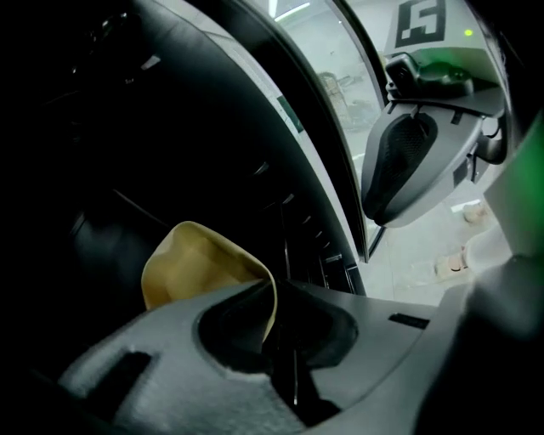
Distance to the spot at pixel (331, 233) exceeds distance to the spot at pixel (170, 268) by how much (cm)? Return JSON.
Answer:
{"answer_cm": 16.4}
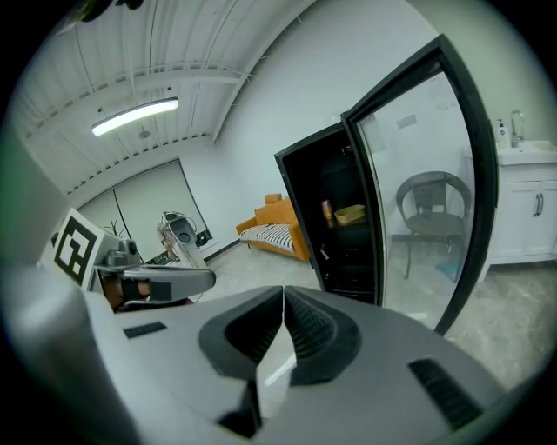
Distance to the spot at pixel (231, 254) exceeds distance to the spot at pixel (218, 294) by how much (cm)? Return JSON.
Answer:
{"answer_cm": 119.9}
